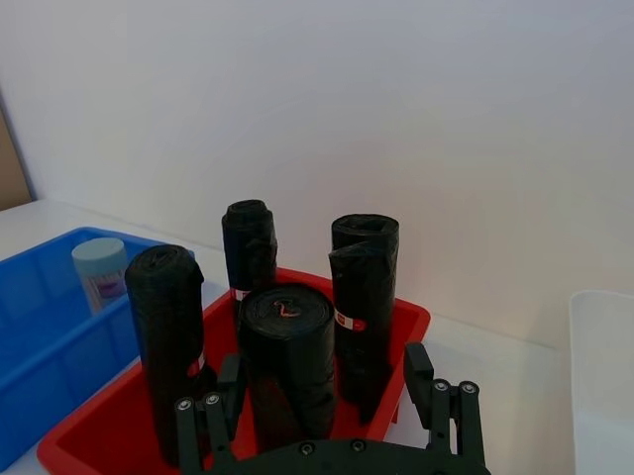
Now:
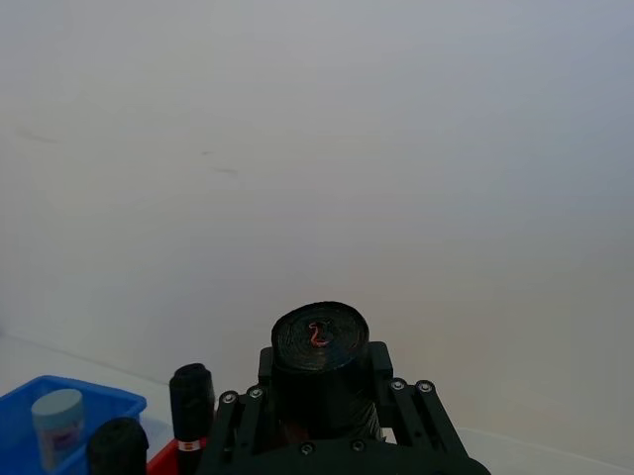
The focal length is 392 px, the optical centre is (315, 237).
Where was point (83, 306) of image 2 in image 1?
[120, 162]
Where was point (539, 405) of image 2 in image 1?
out of view
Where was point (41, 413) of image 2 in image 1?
[82, 257]
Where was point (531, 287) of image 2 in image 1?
out of view
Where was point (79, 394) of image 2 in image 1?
[121, 243]
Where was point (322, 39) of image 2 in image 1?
out of view
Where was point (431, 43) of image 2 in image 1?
out of view
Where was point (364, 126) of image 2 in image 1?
out of view
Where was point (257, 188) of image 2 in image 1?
out of view
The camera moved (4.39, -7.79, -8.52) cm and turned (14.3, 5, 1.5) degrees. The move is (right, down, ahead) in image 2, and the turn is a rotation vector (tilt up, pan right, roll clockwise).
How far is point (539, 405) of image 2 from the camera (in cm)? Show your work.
Match in image 1: out of view, so can't triangulate
Depth by eye ≈ 41.2 cm
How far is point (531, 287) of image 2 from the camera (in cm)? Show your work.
Match in image 1: out of view, so can't triangulate
Depth by eye ≈ 39.5 cm
